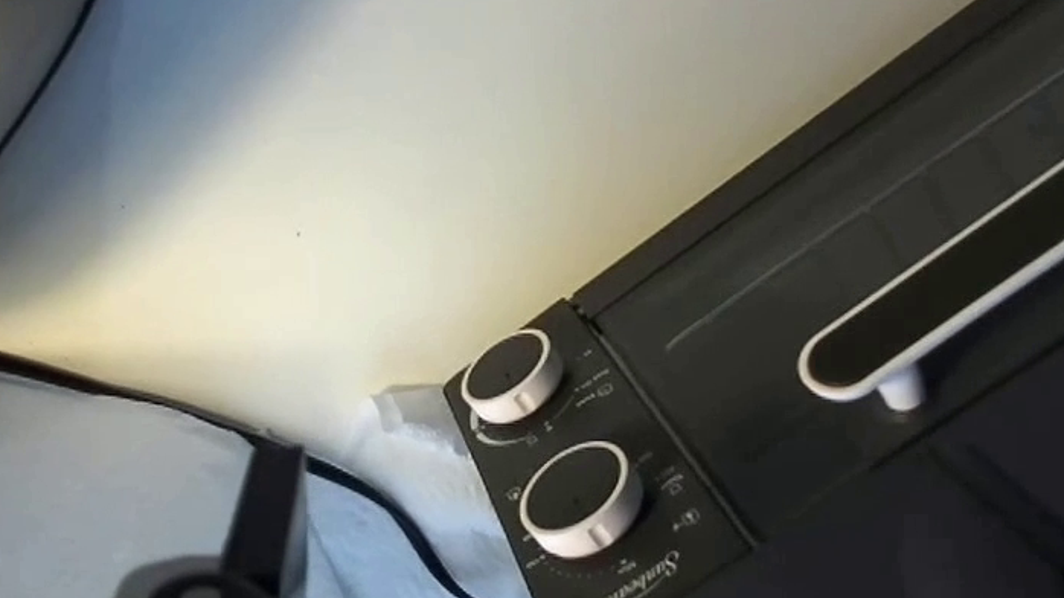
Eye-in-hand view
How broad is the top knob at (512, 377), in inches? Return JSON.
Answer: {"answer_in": 1.6}
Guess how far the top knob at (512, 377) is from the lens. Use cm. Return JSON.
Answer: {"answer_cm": 44.2}
